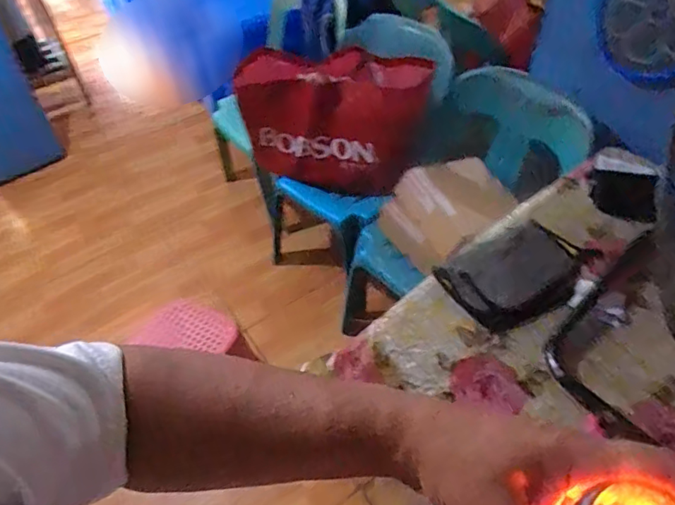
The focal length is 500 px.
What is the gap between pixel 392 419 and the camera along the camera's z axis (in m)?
0.28

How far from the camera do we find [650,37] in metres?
1.07

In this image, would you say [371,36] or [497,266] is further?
[371,36]

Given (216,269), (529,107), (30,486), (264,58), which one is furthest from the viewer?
(216,269)

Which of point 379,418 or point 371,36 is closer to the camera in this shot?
point 379,418

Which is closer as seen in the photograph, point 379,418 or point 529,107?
point 379,418

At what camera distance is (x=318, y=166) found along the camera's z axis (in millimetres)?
1553

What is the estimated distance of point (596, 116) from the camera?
3.992 feet

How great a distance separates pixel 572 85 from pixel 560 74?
0.04m

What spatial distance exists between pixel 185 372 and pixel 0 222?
7.941ft

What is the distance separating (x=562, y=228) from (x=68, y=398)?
932 millimetres

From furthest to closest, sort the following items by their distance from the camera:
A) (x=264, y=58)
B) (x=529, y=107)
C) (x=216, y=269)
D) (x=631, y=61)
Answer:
1. (x=216, y=269)
2. (x=264, y=58)
3. (x=529, y=107)
4. (x=631, y=61)

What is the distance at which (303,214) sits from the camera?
6.718 ft

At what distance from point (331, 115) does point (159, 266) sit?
995 millimetres

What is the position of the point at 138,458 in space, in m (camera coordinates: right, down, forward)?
(-0.129, 0.134, 0.326)

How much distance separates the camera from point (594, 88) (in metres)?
1.19

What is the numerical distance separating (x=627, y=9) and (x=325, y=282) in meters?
1.20

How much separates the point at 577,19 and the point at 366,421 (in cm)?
118.3

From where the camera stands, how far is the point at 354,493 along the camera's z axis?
1.34 meters

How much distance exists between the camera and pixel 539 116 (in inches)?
50.86

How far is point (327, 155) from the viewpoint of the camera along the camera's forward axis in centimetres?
151.6

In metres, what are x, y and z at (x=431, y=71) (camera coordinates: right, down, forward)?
(0.254, -0.488, 1.352)

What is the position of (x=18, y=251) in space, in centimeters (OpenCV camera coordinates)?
(-137.6, -0.5, 216.4)
